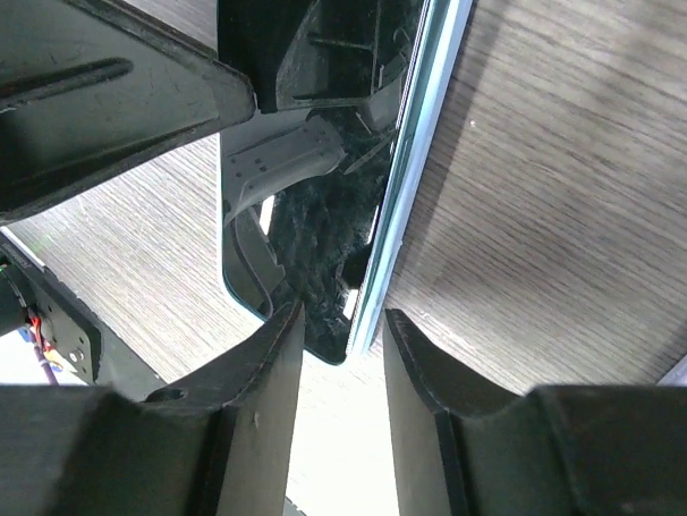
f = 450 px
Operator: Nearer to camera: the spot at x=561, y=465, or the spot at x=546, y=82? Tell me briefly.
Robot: The nearer one is the spot at x=561, y=465.
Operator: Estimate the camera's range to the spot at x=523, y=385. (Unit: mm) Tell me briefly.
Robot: Maybe 145 millimetres.
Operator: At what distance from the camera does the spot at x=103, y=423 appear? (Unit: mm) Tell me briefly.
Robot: The camera is 35 millimetres from the spot at x=103, y=423.
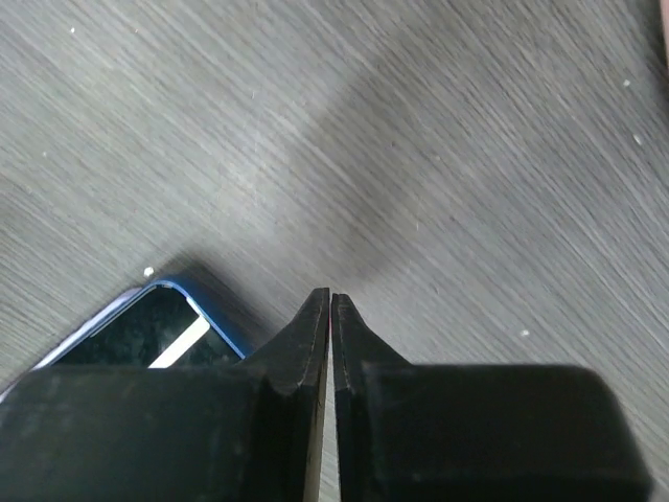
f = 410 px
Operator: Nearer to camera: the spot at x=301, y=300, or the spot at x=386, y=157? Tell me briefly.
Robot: The nearer one is the spot at x=386, y=157.
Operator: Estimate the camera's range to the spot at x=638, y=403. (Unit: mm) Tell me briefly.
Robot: Maybe 202 millimetres.
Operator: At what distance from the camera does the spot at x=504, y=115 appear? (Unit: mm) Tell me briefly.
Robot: The camera is 151 millimetres from the spot at x=504, y=115.
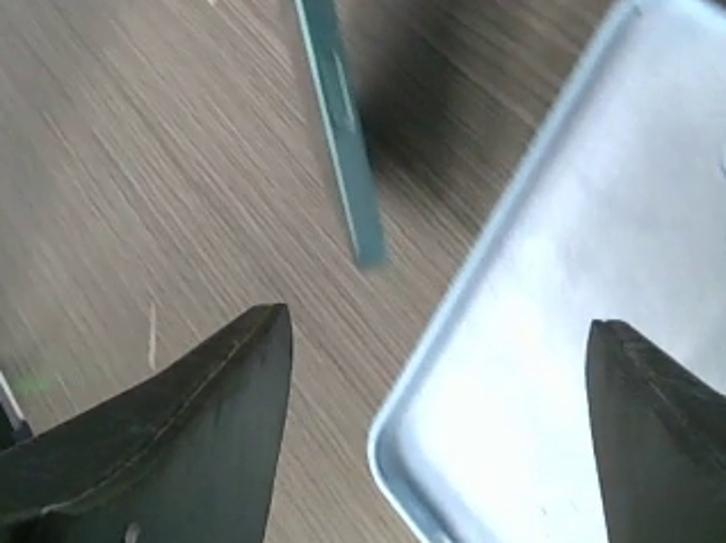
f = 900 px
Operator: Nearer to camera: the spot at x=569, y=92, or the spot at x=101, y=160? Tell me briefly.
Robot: The nearer one is the spot at x=569, y=92.
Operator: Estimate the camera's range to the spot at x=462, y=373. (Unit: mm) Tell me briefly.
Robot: Maybe 240 millimetres.
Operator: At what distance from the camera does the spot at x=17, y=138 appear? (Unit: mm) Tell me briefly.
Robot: The camera is 412 millimetres from the spot at x=17, y=138.
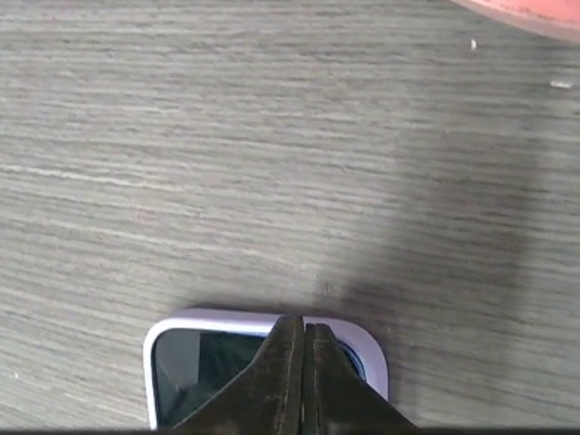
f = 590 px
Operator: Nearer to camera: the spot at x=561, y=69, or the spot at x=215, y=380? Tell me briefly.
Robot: The nearer one is the spot at x=561, y=69.
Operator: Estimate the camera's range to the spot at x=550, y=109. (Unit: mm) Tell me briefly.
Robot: Maybe 131 millimetres.
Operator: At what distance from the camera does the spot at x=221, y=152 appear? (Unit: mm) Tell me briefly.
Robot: The camera is 170 millimetres from the spot at x=221, y=152.
